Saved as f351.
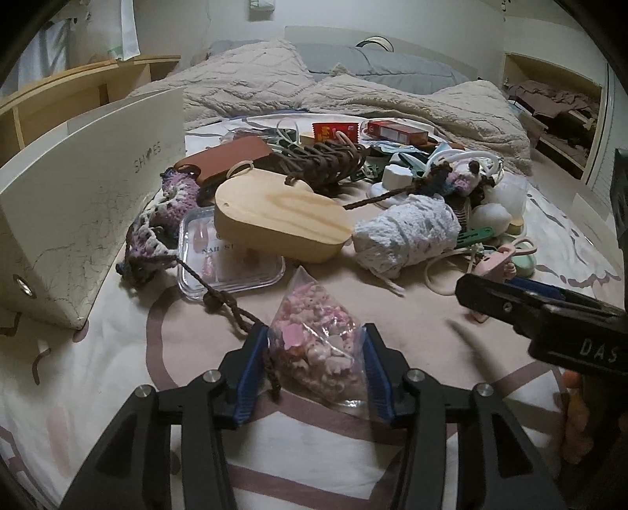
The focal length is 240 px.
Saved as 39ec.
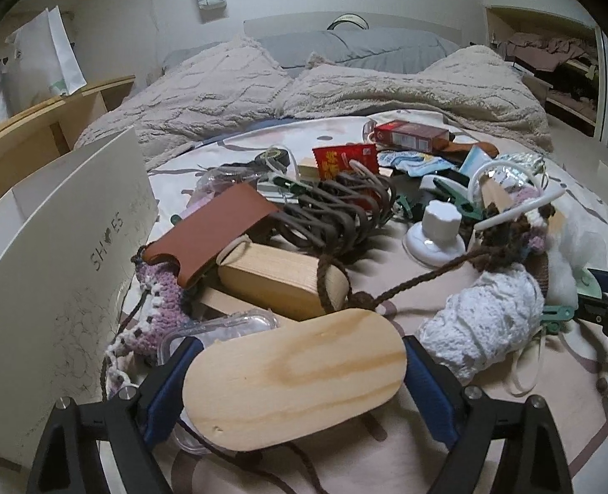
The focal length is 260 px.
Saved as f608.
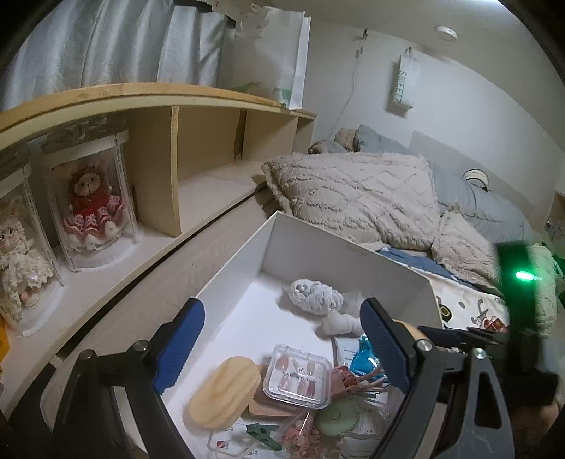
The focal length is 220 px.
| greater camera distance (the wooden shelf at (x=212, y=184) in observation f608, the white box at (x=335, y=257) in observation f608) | wooden shelf |
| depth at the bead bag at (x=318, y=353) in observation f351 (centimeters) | 9.9 |
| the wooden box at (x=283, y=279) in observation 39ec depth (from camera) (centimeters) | 14.0 |
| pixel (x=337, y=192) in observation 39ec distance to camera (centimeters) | 20.1 |
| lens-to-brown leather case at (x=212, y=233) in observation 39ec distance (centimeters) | 17.0 |
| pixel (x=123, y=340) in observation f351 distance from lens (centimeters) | 11.2 |
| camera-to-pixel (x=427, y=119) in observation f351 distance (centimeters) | 44.1 |
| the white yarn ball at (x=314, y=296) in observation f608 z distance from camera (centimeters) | 29.7 |
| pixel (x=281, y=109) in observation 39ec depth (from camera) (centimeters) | 52.3 |
